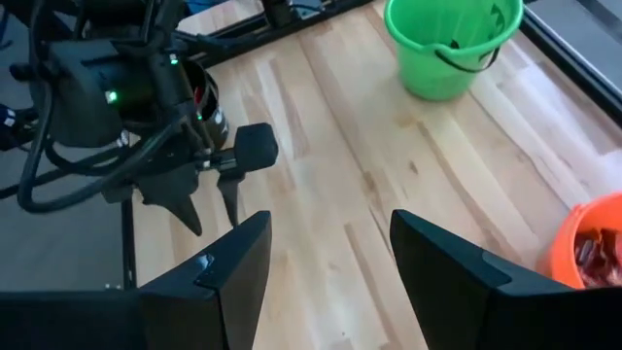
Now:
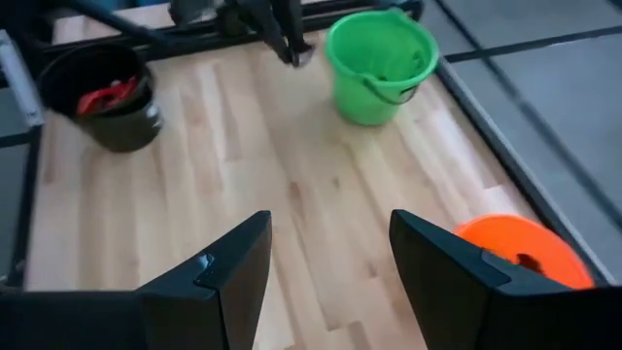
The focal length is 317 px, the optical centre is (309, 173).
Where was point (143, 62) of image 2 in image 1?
[204, 71]
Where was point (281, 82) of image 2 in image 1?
[339, 66]
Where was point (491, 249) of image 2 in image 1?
[619, 230]
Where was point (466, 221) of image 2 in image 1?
[576, 196]
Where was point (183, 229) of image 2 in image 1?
hidden
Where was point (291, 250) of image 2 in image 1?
[373, 244]
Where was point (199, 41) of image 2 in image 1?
[252, 38]
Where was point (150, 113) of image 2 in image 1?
[217, 120]
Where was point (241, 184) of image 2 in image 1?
[313, 180]
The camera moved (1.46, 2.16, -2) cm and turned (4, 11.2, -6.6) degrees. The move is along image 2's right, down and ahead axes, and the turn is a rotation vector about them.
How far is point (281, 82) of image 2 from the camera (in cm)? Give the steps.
Match in image 1: (339, 66)
Lens distortion: small
With the camera's turn undone = (339, 66) rotated by (-4, -11.2, 6.6) degrees = (288, 91)
Shift in y = 91 - 82 = 9 px, too small to triangulate
Depth by eye ≈ 61.1 cm
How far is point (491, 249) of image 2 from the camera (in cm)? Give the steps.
Match in image 1: (619, 230)
Lens distortion: small
With the camera's turn undone = (619, 230) rotated by (-4, -11.2, 6.6) degrees = (512, 271)
Shift in y = 271 - 249 = 22 px
Pixels from centre = 271 - 173 = 98 px
Depth = (focal length × move down - pixels from centre × move ahead) / shift = (317 × 2.16 - 98 × (-2)) / 22 = (684.72 - (-196)) / 22 = 880.72 / 22 = 40.0 cm
